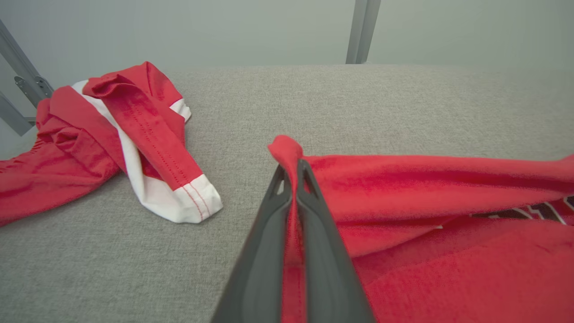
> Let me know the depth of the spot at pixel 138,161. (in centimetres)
Approximately 15.7 centimetres
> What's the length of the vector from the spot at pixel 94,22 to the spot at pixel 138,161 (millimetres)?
Approximately 582 millimetres
